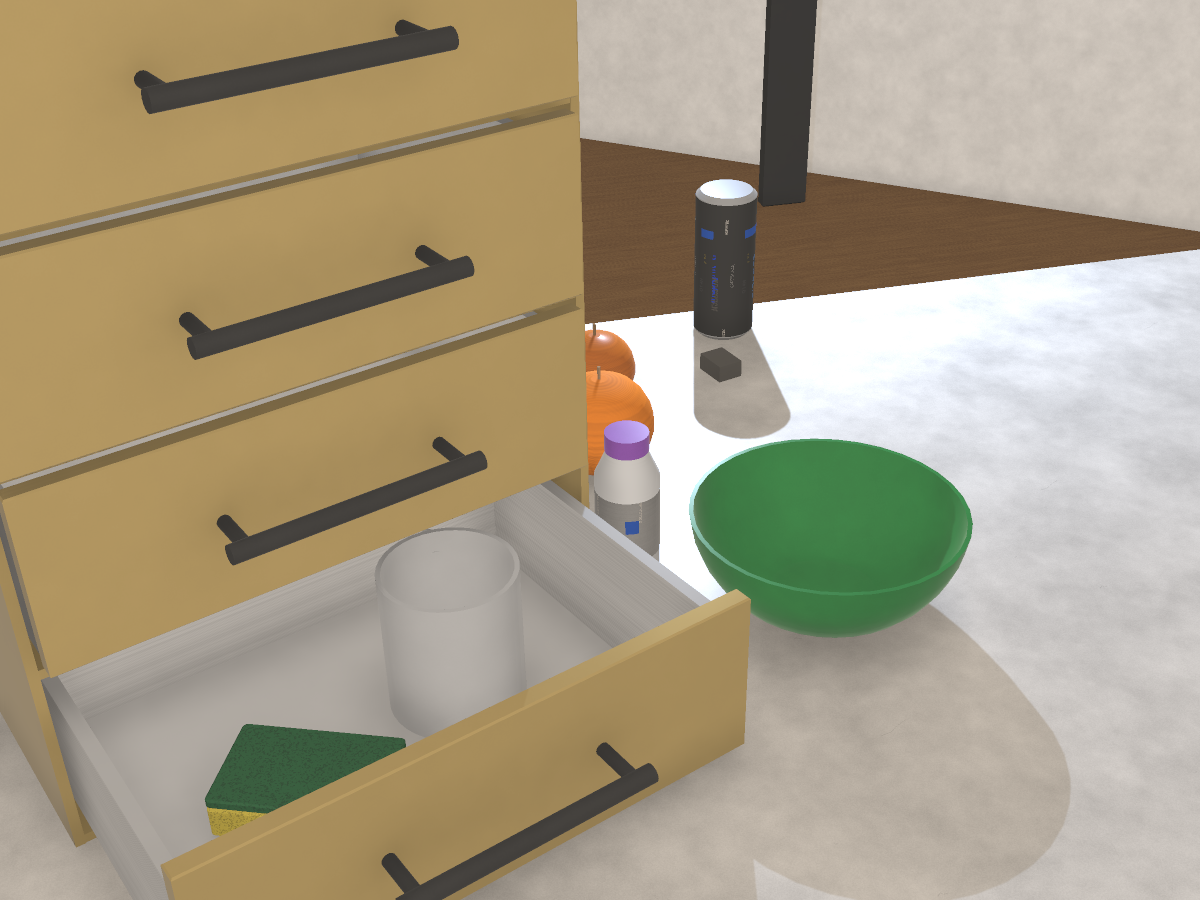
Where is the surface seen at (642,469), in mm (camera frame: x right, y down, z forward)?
(28, 13, 956)

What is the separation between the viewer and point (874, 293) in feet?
4.51

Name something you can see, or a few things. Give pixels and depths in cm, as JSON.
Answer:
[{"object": "can", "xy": [724, 258], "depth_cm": 125.2}, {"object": "bottle", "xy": [629, 485], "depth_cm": 95.4}]

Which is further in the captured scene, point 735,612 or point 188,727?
point 188,727

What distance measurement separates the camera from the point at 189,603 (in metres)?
0.76

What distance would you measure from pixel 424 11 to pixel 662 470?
1.619ft

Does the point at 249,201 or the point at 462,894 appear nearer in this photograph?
the point at 249,201

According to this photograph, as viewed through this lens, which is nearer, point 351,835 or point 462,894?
point 351,835

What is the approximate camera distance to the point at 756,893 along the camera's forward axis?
757mm

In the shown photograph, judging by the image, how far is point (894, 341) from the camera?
129.0 cm

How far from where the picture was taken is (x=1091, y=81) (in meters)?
3.45

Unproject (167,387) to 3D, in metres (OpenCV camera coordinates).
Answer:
(-0.207, -0.030, 0.696)

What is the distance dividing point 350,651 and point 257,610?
0.06 metres

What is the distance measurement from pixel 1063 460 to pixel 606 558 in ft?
1.39

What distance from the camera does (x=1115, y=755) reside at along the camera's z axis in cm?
84.0

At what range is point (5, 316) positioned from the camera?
24.98 inches

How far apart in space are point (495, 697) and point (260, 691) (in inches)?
6.06

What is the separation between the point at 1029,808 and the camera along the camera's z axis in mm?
805
